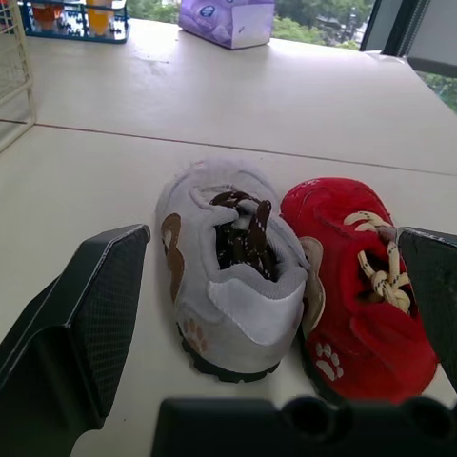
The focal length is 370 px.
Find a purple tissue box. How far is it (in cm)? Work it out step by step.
Location: (227, 16)
Edge pixels: (178, 25), (271, 25)
Apparent size = 271 − 178 = 93 px
True size ≈ 13.8 cm
Distance from the camera = focal length × true size / apparent size = 370 × 13.8 / 93 = 54.9 cm
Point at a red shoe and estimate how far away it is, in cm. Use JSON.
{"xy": [359, 305], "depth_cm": 15.0}
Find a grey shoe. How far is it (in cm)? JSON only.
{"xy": [227, 267], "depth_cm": 15.9}
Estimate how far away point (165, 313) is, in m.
0.184
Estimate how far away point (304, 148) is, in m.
0.329
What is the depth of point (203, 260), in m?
0.154
